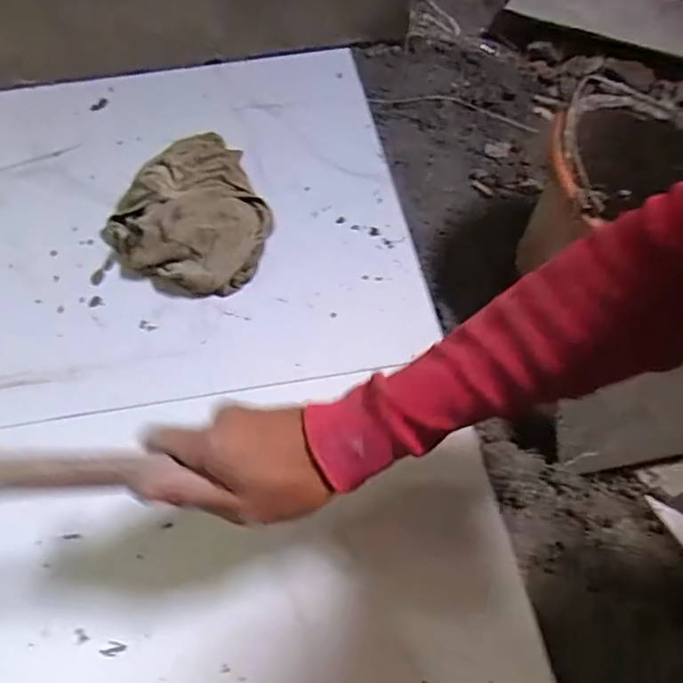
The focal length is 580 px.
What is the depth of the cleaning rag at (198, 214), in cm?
63.1
